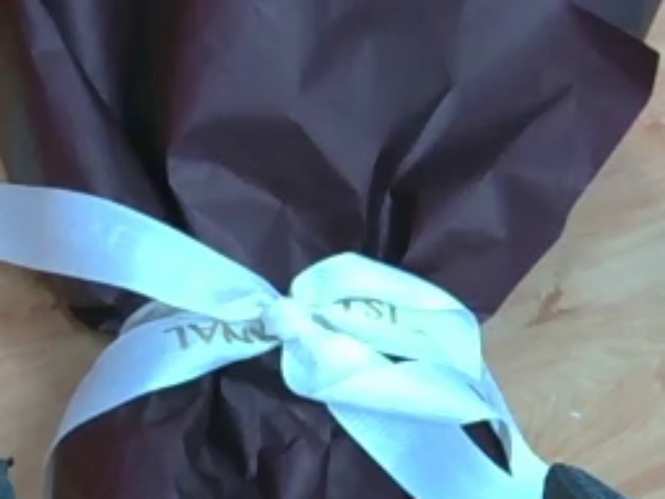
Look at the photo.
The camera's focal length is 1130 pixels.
**In this picture, how far from the camera is the point at x=414, y=271? In metres, please.**
0.36 m

**Which one is closer up, the point at x=616, y=250 or the point at x=523, y=193?**
the point at x=523, y=193

**Checking: how far is the point at x=372, y=313 from my camera right now? In metres, please.**
0.34 m

